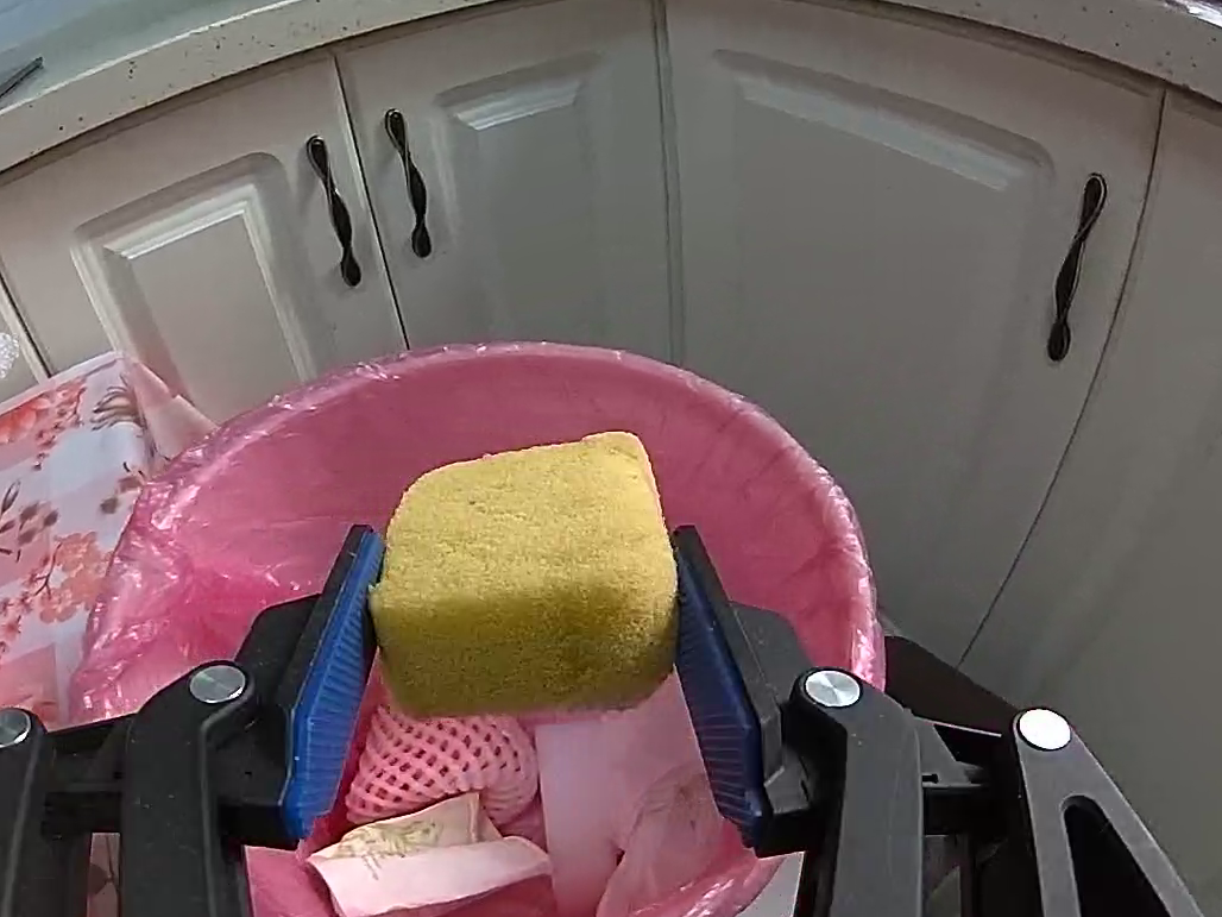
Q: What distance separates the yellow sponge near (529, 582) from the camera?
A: The depth is 10.1 centimeters.
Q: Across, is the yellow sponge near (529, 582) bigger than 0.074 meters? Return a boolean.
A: False
